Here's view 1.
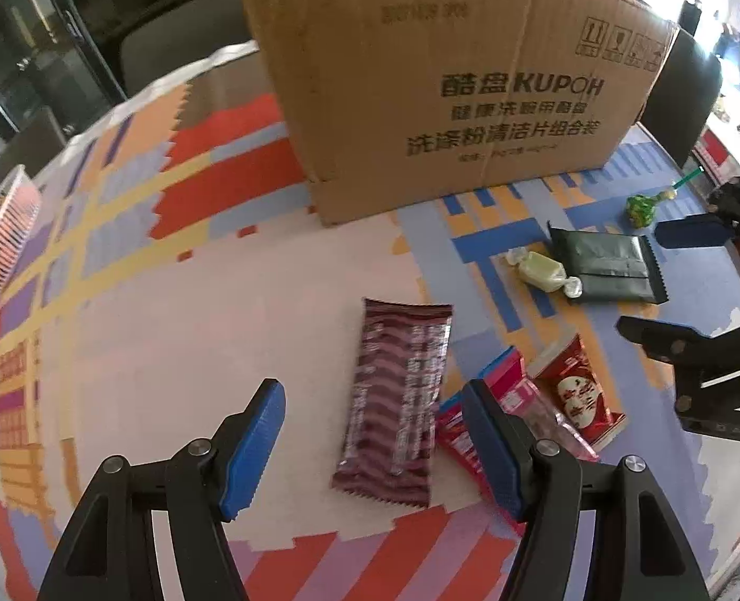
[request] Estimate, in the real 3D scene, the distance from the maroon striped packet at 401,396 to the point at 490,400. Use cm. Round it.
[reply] About 6 centimeters
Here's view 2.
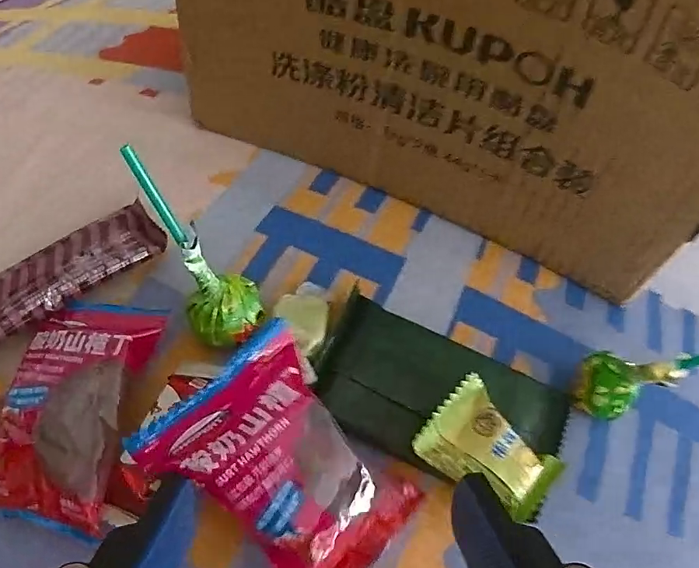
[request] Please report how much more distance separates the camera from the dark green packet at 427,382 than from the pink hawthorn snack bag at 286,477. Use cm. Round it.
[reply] About 4 centimeters
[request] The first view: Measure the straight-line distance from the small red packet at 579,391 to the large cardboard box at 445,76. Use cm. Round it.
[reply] About 15 centimeters
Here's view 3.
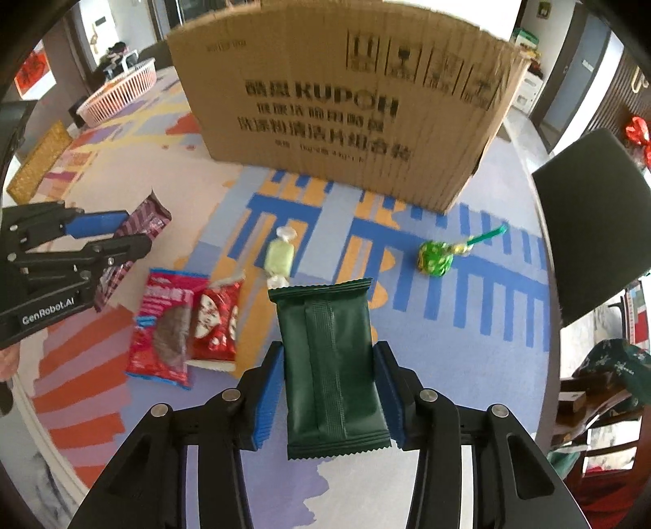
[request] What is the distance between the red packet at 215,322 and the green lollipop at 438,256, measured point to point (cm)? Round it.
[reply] About 15 centimeters
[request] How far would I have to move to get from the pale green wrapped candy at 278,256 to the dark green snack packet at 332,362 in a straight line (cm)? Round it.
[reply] About 8 centimeters
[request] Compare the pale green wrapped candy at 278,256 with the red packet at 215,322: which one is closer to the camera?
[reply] The red packet
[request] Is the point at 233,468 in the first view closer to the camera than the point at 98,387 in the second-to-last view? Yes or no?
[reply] Yes
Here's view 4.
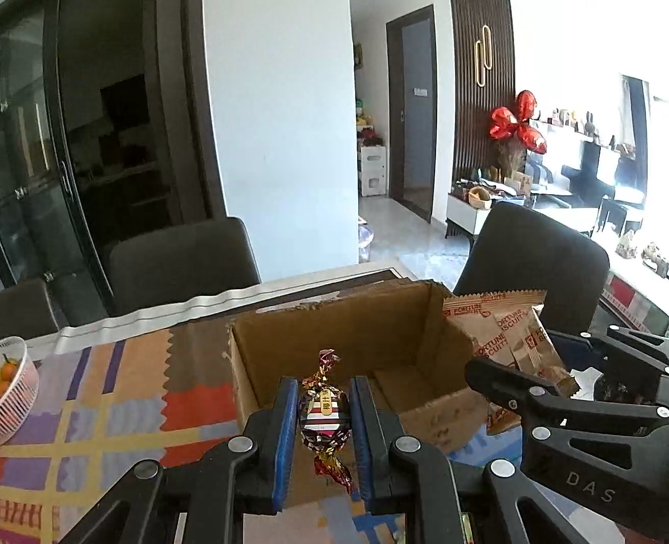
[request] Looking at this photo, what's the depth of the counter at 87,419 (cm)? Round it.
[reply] About 33 centimeters
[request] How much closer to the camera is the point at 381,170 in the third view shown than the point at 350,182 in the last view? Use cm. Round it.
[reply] 124 centimeters
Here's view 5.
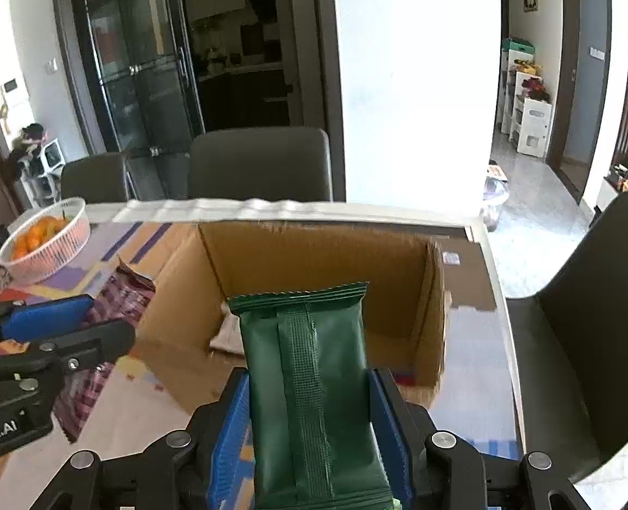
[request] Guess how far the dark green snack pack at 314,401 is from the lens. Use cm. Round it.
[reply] About 11 centimeters
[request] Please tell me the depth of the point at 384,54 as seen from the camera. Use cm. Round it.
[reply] About 108 centimeters
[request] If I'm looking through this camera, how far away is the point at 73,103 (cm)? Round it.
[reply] About 149 centimeters
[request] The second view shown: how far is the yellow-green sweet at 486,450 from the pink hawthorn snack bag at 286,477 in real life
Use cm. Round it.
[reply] About 6 centimeters
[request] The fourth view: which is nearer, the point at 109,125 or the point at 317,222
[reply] The point at 317,222
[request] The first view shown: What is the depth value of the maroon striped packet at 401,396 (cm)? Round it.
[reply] About 14 centimeters
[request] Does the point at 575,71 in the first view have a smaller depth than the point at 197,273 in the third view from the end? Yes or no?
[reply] Yes
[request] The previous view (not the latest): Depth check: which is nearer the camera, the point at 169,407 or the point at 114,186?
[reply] The point at 169,407
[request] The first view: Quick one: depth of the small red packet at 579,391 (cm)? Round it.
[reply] About 13 centimeters
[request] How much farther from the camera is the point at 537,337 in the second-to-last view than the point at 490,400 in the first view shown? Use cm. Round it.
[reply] 4 centimeters
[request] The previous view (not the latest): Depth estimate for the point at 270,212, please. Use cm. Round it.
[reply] About 136 centimeters
